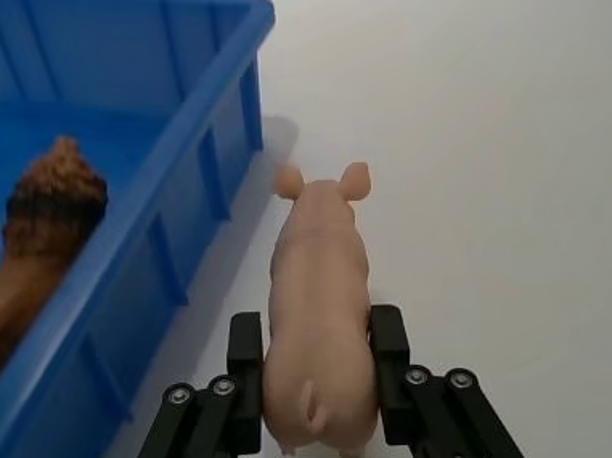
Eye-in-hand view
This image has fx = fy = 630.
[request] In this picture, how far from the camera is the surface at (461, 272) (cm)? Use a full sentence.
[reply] From the lens, the surface at (461, 272) is about 25.6 cm away.
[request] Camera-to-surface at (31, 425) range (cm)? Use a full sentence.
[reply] Along the camera's viewing axis, the surface at (31, 425) is 14.5 cm out.
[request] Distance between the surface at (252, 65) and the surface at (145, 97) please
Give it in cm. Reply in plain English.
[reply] Straight-line distance, the surface at (252, 65) to the surface at (145, 97): 8.1 cm.
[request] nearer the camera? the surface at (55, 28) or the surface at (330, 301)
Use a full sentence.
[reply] The nearer to the camera, of the surface at (55, 28) and the surface at (330, 301), is the surface at (330, 301).
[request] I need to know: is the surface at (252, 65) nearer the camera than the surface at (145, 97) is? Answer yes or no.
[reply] yes
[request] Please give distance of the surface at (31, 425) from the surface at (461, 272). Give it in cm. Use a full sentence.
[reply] The surface at (31, 425) and the surface at (461, 272) sit about 16.9 cm from each other.
